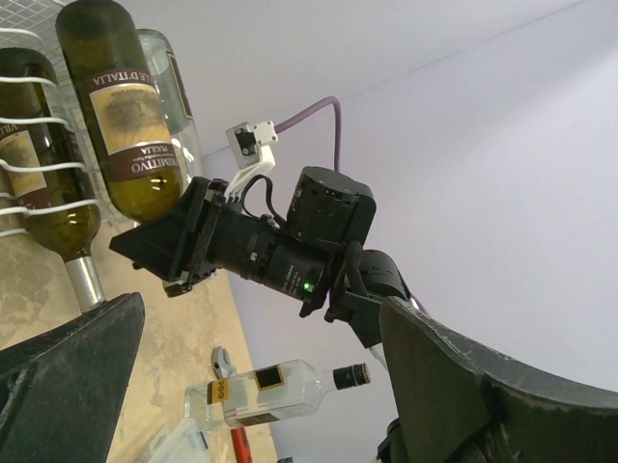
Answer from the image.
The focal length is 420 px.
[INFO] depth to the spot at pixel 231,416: 59cm.
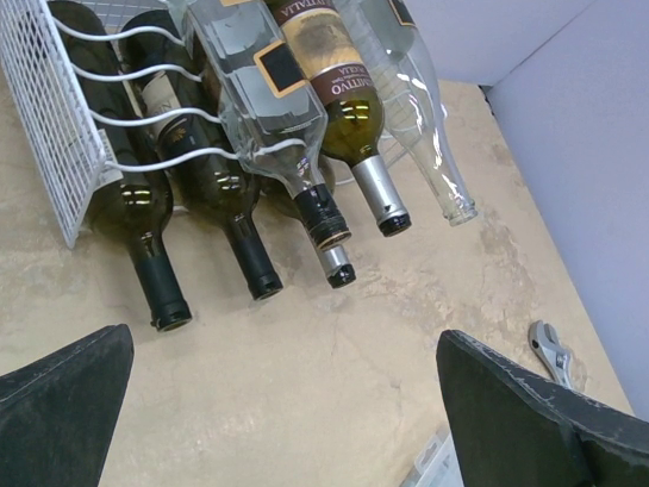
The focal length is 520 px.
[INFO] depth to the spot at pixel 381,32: 50cm.
